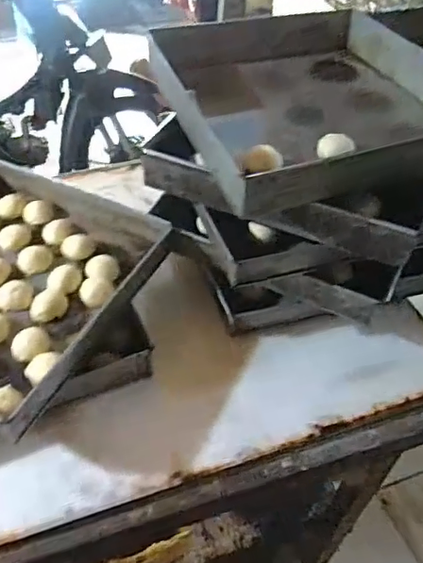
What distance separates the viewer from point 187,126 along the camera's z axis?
76.1cm

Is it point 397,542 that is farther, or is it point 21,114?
point 21,114

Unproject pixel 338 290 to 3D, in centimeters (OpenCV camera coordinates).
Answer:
(19.1, 1.4, 82.1)

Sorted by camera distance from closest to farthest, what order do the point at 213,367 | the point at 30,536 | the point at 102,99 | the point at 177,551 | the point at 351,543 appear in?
the point at 30,536 < the point at 213,367 < the point at 177,551 < the point at 351,543 < the point at 102,99

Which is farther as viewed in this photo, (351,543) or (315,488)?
(351,543)

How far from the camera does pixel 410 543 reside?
157.4cm

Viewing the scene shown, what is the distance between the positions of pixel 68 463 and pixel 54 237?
0.38 m

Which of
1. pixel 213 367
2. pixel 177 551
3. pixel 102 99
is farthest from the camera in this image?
pixel 102 99

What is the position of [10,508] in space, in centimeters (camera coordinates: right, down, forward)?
(-25.8, 29.1, 67.3)

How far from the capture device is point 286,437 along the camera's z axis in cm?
78.0

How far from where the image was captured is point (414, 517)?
5.280ft

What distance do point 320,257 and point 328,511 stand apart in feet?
2.50

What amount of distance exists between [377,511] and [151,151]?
4.329 feet

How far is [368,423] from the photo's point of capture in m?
0.80

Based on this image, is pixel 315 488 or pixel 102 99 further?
pixel 102 99

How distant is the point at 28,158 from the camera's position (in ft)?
7.28

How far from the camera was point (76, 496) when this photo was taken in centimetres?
68.0

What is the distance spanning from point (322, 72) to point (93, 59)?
1.45 metres

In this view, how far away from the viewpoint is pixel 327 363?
86.6 centimetres

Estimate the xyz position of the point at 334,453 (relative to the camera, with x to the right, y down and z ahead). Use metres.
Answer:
(0.172, 0.242, 0.773)

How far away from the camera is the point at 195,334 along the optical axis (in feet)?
2.87

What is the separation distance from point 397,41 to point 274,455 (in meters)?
0.72

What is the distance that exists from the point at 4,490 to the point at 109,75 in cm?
181.8
